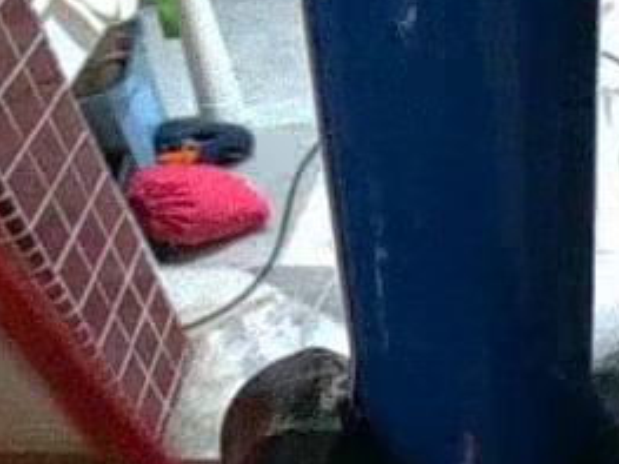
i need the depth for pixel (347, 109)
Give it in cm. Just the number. 6.9
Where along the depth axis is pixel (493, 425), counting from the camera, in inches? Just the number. 2.9
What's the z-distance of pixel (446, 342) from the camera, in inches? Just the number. 2.8
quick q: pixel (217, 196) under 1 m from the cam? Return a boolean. false
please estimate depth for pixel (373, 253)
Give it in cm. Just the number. 7.2
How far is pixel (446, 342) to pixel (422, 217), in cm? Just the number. 1.0
